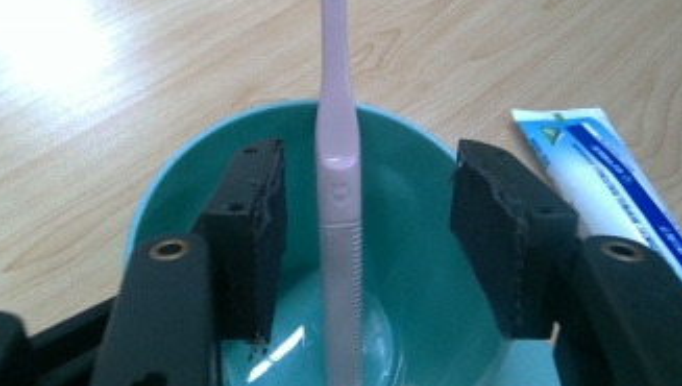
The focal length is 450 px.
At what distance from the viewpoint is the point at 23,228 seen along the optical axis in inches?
8.01

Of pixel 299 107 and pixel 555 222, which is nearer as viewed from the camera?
pixel 555 222

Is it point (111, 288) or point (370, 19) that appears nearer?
point (111, 288)

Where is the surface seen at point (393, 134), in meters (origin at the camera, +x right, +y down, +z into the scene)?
(0.015, -0.017, 0.130)

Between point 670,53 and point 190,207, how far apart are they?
1.168 ft

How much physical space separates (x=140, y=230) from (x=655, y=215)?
0.713 ft

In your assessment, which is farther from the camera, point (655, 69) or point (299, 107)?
point (655, 69)

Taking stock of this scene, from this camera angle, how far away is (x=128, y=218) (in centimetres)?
21.1

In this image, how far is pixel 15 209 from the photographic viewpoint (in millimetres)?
208

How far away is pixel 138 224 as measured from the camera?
0.096 m

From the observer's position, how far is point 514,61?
0.295 meters

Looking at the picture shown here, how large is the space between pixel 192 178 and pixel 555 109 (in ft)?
0.784

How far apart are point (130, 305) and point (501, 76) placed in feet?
0.905

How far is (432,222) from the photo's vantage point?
0.139 meters

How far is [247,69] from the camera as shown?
0.881 ft

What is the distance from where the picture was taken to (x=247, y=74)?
267 mm

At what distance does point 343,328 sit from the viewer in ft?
0.396

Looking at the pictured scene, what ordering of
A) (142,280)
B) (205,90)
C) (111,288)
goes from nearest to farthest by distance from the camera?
1. (142,280)
2. (111,288)
3. (205,90)

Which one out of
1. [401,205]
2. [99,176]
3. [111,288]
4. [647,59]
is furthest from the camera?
[647,59]

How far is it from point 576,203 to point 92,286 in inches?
8.90

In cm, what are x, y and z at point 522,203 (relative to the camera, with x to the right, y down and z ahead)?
(3.1, 0.2, 7.8)

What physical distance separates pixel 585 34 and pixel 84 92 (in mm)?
328

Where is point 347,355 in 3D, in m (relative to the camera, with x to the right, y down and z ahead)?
(0.002, 0.044, 0.124)
